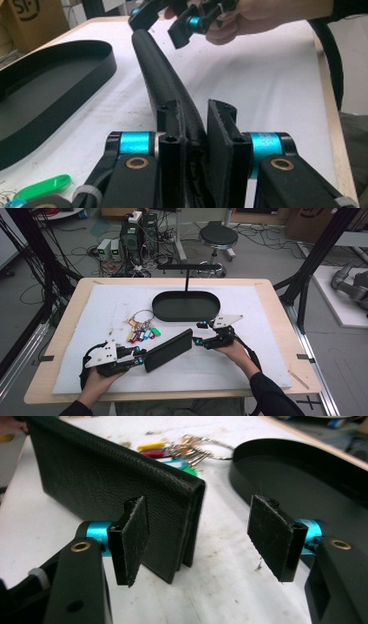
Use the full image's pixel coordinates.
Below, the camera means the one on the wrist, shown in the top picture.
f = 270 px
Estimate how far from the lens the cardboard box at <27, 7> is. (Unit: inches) approx. 89.4 inches
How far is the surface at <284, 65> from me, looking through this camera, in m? approx. 0.365 metres
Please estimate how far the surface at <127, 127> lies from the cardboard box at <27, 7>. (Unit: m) approx. 2.526 metres
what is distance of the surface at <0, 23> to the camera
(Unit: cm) approx. 238.7 centimetres
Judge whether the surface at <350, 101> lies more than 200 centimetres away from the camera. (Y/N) N
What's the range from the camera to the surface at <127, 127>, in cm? approx. 28.5 centimetres
